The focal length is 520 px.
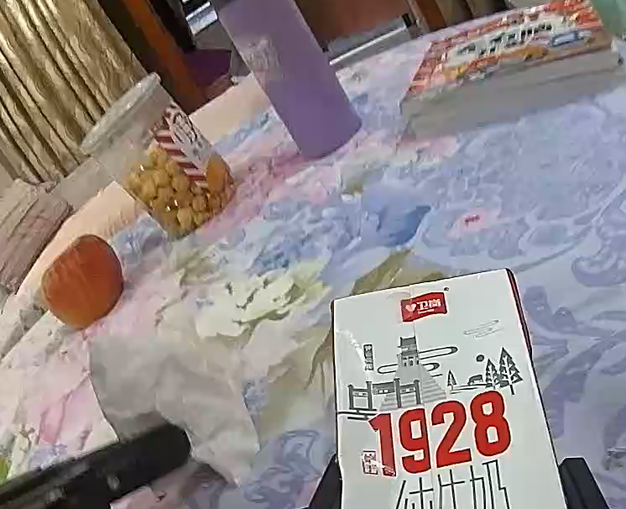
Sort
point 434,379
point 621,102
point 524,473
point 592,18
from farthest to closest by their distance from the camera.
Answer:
point 592,18, point 621,102, point 434,379, point 524,473

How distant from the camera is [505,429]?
0.295ft

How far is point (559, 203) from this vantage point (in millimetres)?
218

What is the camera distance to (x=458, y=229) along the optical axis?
248mm

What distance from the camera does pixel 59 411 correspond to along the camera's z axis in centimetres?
37.7

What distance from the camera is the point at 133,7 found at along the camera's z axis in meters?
2.53

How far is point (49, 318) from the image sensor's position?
2.058 feet

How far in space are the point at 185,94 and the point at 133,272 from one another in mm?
2495

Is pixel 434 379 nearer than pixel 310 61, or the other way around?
pixel 434 379

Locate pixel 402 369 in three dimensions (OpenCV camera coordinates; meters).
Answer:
(0.019, 0.025, 0.109)

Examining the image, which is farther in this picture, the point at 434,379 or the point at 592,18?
the point at 592,18

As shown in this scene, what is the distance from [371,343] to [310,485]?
0.09m

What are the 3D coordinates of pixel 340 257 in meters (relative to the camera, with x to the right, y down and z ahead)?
(0.015, 0.002, 0.290)

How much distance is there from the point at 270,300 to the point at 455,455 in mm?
210

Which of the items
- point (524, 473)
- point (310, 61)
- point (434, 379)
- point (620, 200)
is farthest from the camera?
point (310, 61)

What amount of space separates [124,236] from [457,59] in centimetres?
46.3

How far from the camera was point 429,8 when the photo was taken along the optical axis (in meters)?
2.50

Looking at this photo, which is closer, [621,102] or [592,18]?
[621,102]

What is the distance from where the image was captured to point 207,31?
367.5 centimetres

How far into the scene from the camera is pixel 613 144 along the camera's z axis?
235mm

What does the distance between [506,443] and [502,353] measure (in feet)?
0.07

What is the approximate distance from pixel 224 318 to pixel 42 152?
2932 millimetres

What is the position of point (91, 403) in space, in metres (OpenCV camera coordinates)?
(-0.169, 0.100, 0.349)
